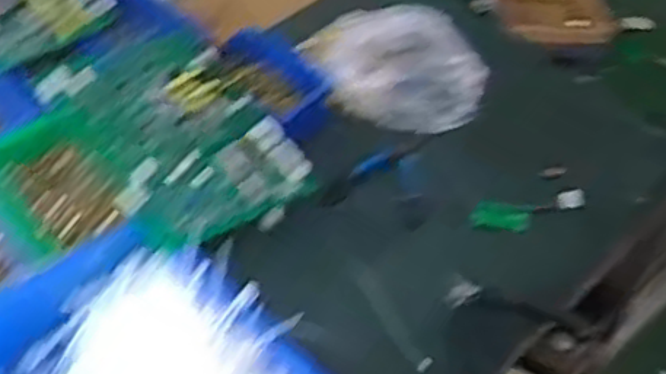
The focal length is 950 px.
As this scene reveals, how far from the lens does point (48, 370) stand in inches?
32.46

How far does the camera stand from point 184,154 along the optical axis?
36.40 inches

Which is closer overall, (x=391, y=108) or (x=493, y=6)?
(x=391, y=108)

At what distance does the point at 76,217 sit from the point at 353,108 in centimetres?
30.5

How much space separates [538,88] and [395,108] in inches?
8.02

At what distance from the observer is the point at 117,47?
1052mm

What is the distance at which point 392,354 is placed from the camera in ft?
3.21

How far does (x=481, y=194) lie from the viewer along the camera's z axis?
100.5 centimetres

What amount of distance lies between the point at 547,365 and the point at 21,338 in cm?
68.1

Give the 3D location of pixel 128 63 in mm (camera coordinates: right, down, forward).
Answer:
(-221, -134, 1041)

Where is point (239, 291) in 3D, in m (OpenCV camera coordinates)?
(-0.081, 0.091, 0.834)

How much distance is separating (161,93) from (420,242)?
313 mm

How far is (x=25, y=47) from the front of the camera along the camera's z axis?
103.1 centimetres

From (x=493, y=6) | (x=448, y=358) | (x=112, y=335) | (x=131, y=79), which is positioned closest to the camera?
(x=112, y=335)

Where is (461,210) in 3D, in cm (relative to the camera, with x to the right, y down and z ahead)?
(13.5, 2.5, 100.5)

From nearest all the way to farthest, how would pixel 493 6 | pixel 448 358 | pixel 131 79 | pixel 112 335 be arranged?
pixel 112 335
pixel 448 358
pixel 131 79
pixel 493 6

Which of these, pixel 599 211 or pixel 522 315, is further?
pixel 599 211

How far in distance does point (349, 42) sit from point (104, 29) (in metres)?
0.27

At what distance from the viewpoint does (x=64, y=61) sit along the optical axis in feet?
3.25

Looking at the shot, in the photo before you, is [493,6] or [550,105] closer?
[550,105]

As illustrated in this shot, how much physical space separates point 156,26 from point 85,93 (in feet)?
0.52

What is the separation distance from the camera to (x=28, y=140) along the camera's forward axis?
95.6 cm

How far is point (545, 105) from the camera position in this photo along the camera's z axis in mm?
1090
